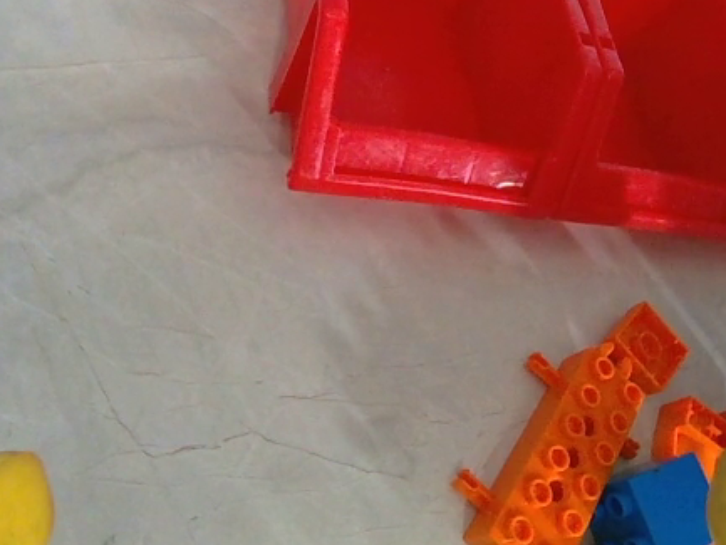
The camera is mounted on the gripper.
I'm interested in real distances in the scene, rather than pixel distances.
Distance (pixel (61, 477), pixel (222, 222)) = 106 mm
Distance (pixel (669, 356), pixel (188, 446)) = 220 mm
Distance (pixel (225, 349), pixel (668, 480)) = 173 mm
pixel (388, 88) depth = 318 mm
sensor-to-pixel (669, 356) distance = 308 mm
pixel (668, 480) depth (from camera) = 251 mm
pixel (222, 222) depth from viewpoint = 259 mm
camera-to-pixel (188, 446) distance = 222 mm
